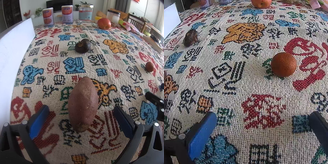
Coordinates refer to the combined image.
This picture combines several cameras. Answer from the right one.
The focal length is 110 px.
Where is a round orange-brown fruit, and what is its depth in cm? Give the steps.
Position in the image: (283, 64)
Edge pixels: (270, 64), (297, 64)
Apparent size = 297 − 270 = 27 px
Real size ≈ 3.2 cm
Distance = focal length × real size / apparent size = 110 × 3.2 / 27 = 13.0 cm
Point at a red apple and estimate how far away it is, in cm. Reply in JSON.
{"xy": [261, 0], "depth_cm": 27.0}
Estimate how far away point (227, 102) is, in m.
0.120
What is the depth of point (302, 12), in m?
0.305
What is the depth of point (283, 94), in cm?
12.7
